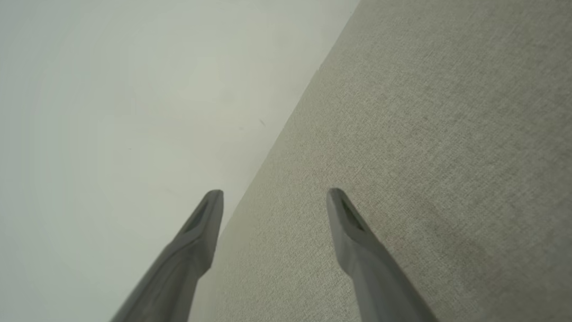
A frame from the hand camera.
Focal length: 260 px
Give the depth of the point at (520, 168) relative to the camera.
A) 0.172 m B) 0.118 m
B)
How much depth separates the point at (266, 310) from the point at (272, 130)?
A) 0.182 m B) 0.790 m C) 0.379 m
C)
Which is the closer of the two, the point at (366, 251) or the point at (426, 185)?
A) the point at (426, 185) B) the point at (366, 251)
B)
Find out if the point at (558, 39) is farther than 0.05 m from the camera
A) No B) Yes
B)
